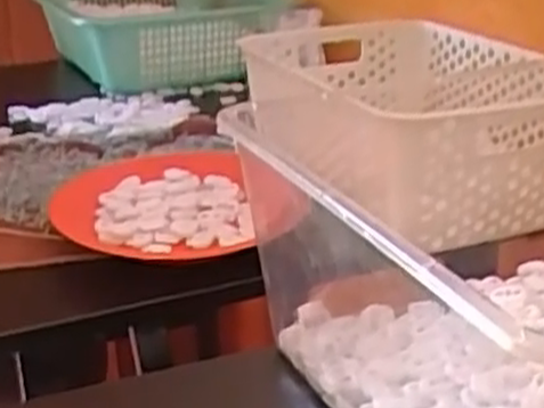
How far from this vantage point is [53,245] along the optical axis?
64.5cm

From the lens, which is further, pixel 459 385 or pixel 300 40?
pixel 300 40

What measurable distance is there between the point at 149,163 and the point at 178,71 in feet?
1.70

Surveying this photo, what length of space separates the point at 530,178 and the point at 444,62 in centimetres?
27.1

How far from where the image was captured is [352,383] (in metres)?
0.46

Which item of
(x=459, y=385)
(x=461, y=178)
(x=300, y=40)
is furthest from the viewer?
(x=300, y=40)

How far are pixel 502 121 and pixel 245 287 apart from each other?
21.4 centimetres

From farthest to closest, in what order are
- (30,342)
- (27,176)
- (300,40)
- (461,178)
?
(300,40) → (27,176) → (461,178) → (30,342)

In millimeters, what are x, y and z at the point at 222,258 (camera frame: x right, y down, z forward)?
(-34, 38, 619)

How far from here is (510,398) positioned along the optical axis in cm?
42.8

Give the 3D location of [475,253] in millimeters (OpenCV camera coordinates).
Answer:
(156, 38, 682)

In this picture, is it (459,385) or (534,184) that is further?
(534,184)

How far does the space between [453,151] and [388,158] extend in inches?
1.91

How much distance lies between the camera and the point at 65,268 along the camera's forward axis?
64.0cm

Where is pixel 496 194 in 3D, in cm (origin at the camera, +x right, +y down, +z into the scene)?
(16.6, -0.7, 65.4)

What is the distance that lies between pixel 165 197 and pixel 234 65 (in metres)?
0.48

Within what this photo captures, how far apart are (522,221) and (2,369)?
38.5 centimetres

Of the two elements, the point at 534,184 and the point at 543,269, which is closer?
the point at 543,269

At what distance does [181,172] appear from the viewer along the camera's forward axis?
0.73m

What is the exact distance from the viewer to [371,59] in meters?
0.93

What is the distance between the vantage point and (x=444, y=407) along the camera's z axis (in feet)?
1.40

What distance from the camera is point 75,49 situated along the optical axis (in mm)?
1070

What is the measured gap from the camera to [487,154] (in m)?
0.63
